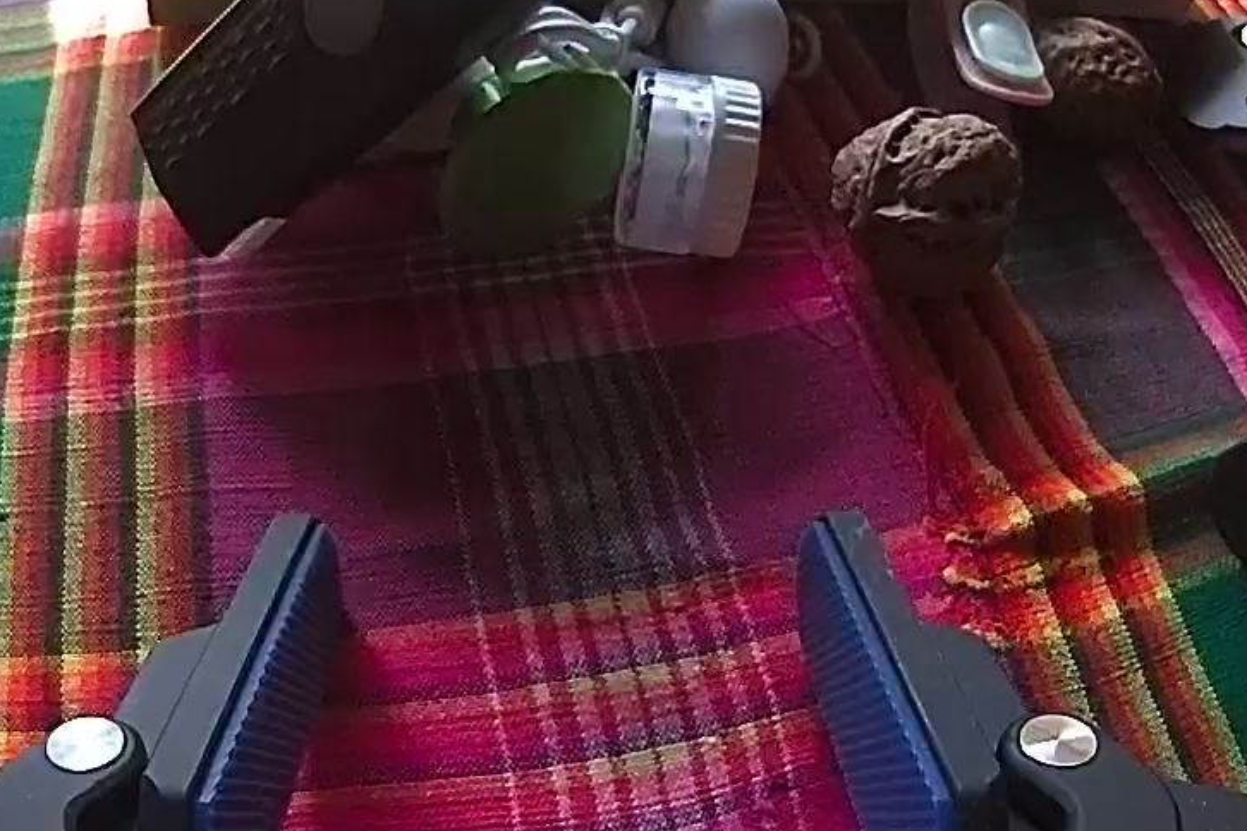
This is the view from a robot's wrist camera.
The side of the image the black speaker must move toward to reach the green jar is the right.
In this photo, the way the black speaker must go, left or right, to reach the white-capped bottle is right.
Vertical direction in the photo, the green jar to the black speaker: up.
